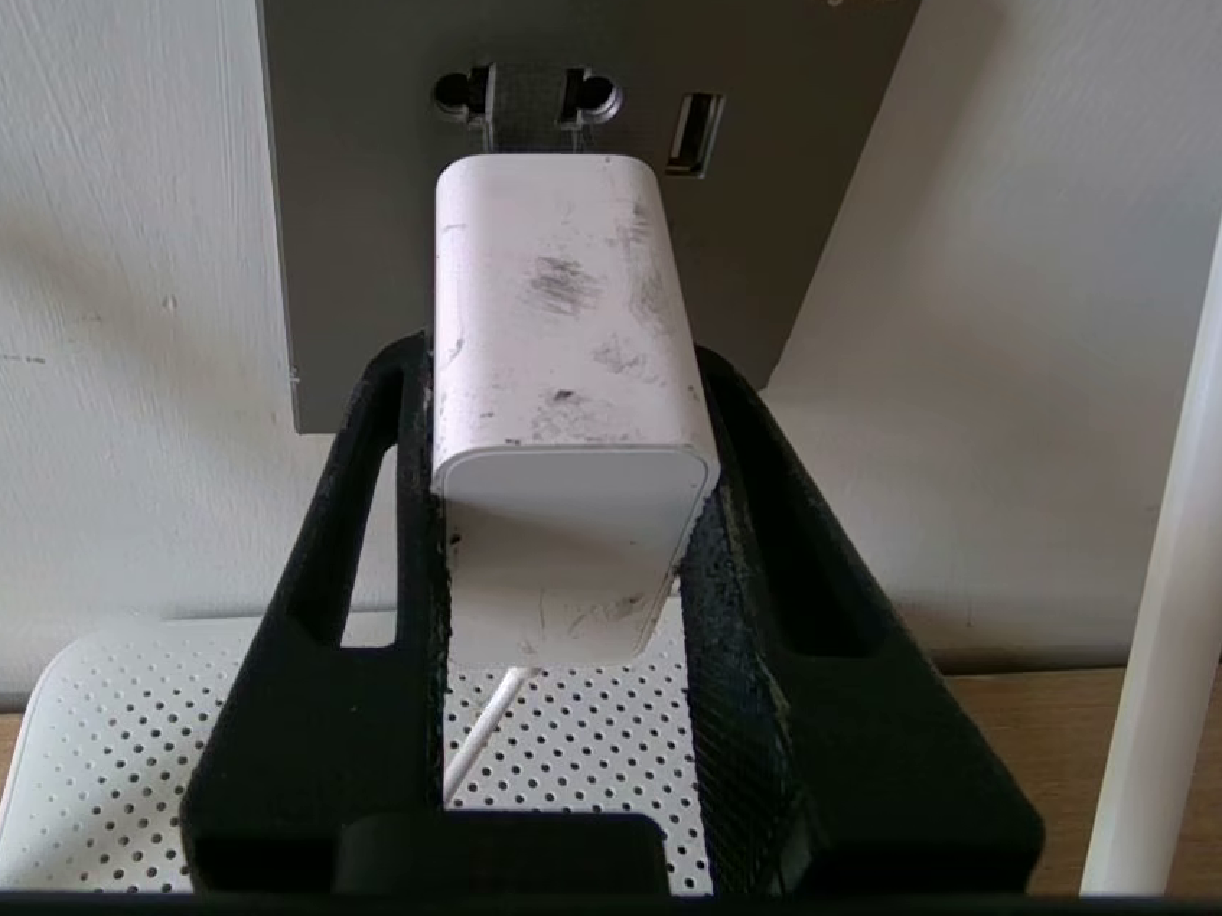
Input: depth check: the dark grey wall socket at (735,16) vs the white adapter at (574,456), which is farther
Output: The dark grey wall socket
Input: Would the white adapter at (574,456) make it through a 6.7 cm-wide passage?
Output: Yes
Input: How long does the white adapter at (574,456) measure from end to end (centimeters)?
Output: About 6.7 cm
